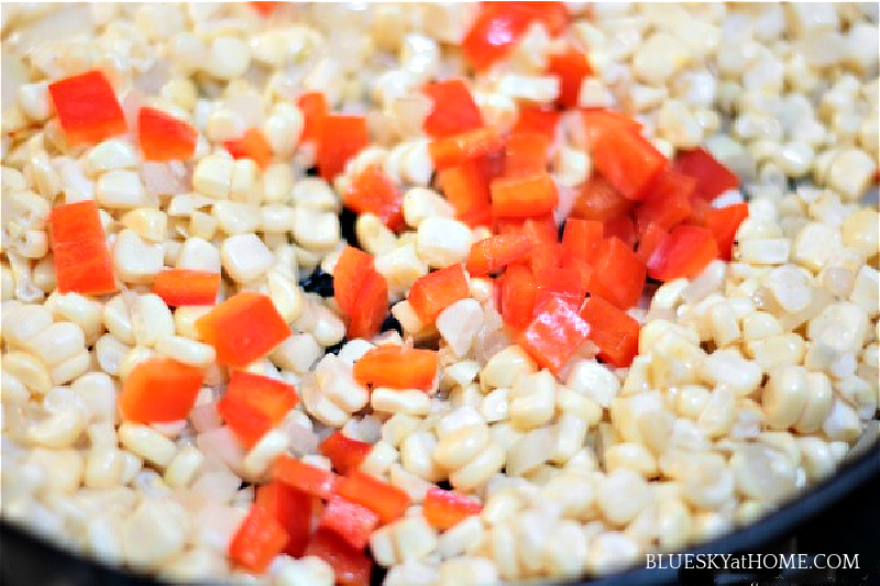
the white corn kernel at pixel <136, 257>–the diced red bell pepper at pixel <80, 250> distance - 0.9 centimetres.
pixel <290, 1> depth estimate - 27.9 centimetres.
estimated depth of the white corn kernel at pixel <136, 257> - 23.5 centimetres.
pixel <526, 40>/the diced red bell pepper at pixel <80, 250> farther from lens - Pixel <526, 40>.
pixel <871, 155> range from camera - 26.8 centimetres.
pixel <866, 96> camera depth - 27.6 centimetres.
